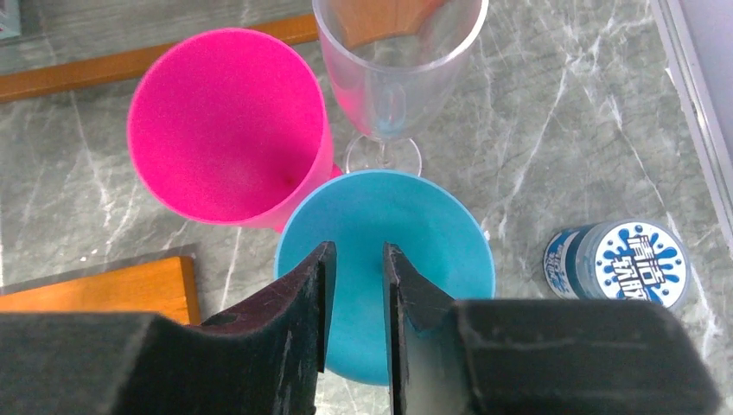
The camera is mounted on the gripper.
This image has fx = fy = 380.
1. One statement says the round blue-and-white lid is right of the image centre; another says it is left. Which should be rejected, the second or the first?
(A) the second (B) the first
A
2. If one arm comes in from the left edge of the photo and another from the right, which arm is farther from the round blue-and-white lid, left or right?
(A) left (B) right
A
